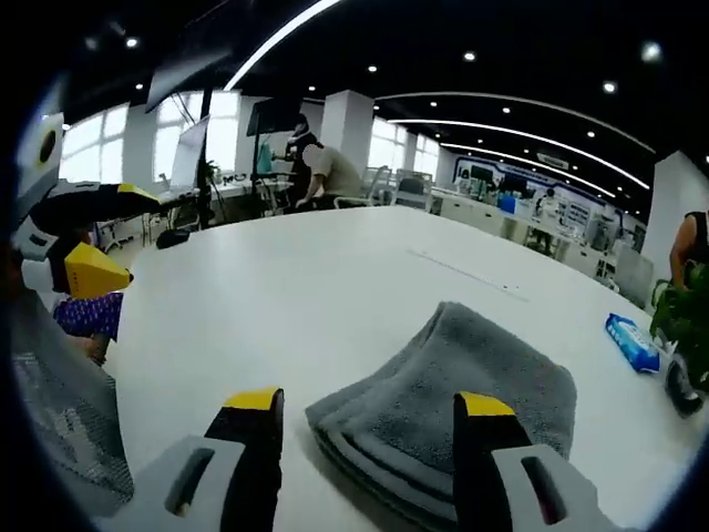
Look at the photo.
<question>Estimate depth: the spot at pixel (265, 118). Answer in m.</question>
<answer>About 1.330 m from the camera.</answer>
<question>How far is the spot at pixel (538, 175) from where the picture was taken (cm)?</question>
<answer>I'd say 417.0 cm.</answer>
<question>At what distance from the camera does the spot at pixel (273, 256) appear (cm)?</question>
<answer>Approximately 41.9 cm.</answer>
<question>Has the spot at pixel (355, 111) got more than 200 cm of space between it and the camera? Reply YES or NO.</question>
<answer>YES</answer>
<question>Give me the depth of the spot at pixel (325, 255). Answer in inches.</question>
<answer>Depth: 17.6 in.</answer>
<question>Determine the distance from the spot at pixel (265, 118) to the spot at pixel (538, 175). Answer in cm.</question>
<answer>Estimated: 599.2 cm.</answer>
